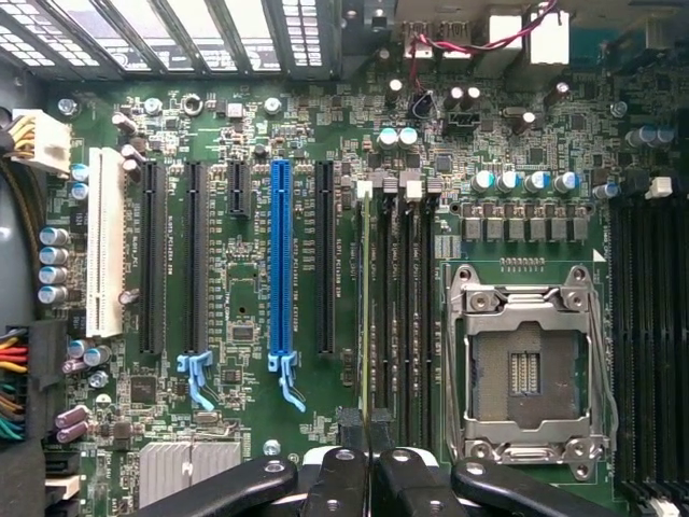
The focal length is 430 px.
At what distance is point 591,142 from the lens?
0.208 metres

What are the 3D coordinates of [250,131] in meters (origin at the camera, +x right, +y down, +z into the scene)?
(-0.046, -0.064, 0.207)

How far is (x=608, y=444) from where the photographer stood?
200mm

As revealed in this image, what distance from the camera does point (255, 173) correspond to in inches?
8.10

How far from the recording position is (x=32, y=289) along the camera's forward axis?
0.662 feet

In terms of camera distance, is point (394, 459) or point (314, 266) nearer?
point (394, 459)

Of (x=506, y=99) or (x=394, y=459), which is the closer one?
(x=394, y=459)

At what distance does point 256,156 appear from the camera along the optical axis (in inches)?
8.12

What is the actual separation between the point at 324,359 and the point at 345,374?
0.012m

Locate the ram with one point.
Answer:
(365, 292)

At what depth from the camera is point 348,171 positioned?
206 millimetres

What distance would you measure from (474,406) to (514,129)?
0.135 m

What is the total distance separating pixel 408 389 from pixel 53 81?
9.00 inches

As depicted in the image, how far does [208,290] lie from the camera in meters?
0.204

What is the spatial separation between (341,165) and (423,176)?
4.0 centimetres

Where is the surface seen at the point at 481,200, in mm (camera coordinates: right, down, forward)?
(67, -31, 206)

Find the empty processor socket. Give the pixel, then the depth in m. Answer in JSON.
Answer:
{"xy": [528, 372], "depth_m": 0.202}

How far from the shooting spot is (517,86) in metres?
0.204
